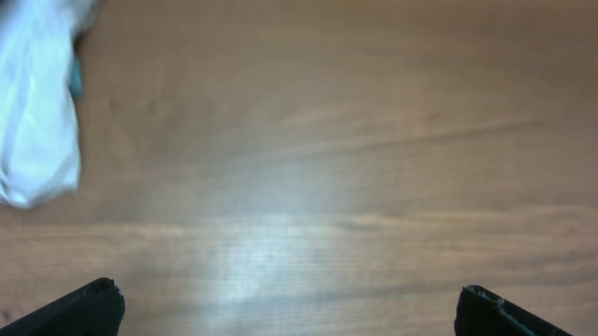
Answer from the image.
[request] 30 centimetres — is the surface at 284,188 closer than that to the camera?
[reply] No
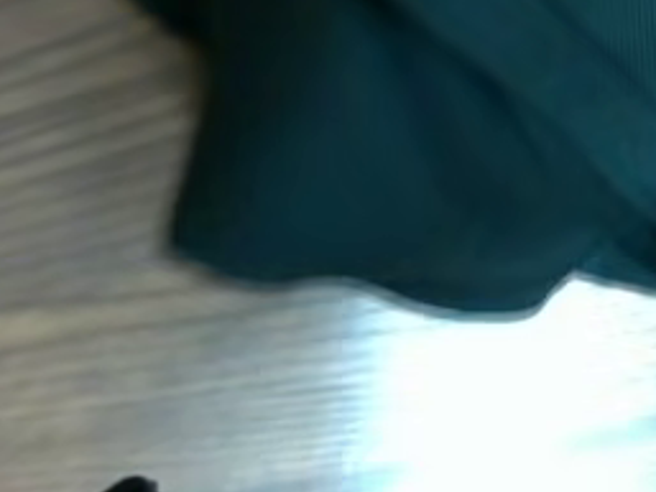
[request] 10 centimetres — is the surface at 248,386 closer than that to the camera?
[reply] No
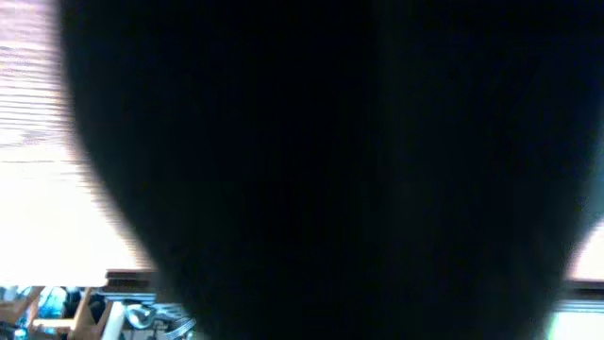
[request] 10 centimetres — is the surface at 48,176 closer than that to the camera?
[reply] No
